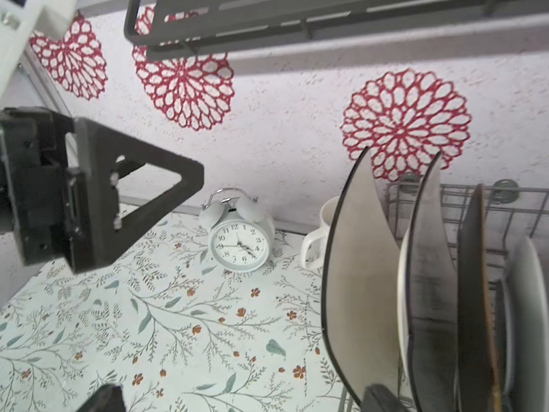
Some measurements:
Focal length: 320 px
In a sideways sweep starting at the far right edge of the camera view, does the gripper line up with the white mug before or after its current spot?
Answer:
before
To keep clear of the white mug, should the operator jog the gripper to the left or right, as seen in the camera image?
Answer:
left
